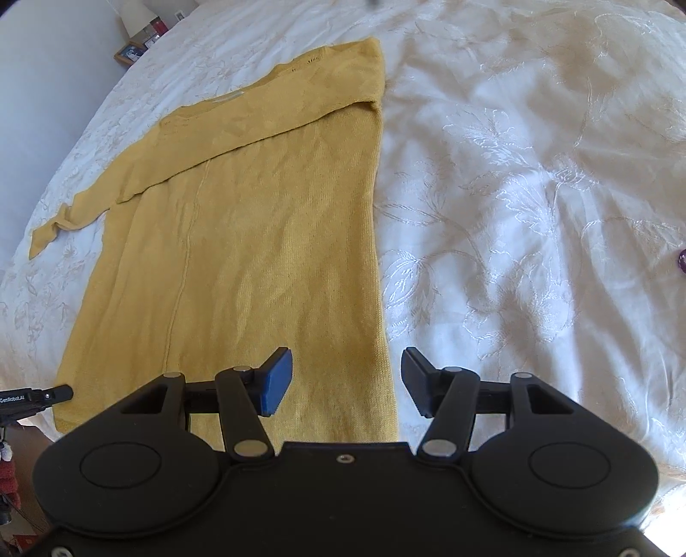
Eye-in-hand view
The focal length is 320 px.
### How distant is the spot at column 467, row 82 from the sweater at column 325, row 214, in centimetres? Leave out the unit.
18.9

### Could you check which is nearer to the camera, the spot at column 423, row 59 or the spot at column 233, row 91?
spot at column 423, row 59

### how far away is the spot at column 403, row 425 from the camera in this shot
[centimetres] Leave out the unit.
15.6

